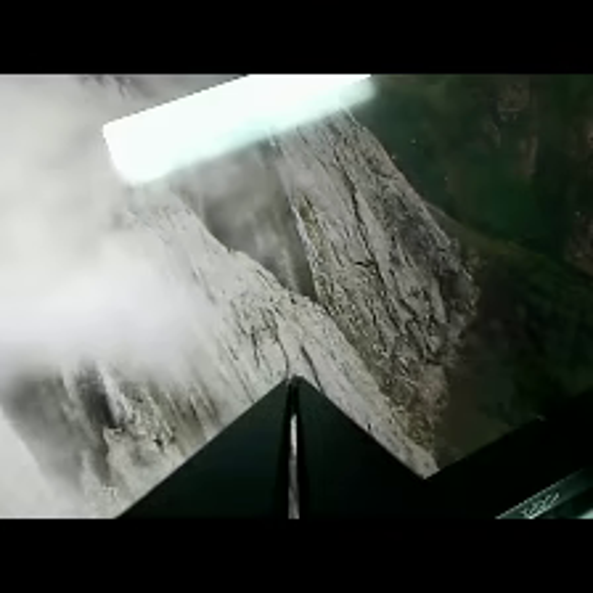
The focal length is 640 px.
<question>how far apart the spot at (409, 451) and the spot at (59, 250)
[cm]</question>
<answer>23.7</answer>
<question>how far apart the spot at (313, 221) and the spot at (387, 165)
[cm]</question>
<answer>6.1</answer>
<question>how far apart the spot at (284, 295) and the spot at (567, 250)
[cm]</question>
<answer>19.2</answer>
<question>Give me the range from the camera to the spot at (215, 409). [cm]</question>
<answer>36.8</answer>
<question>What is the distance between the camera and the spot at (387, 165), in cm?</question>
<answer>40.0</answer>
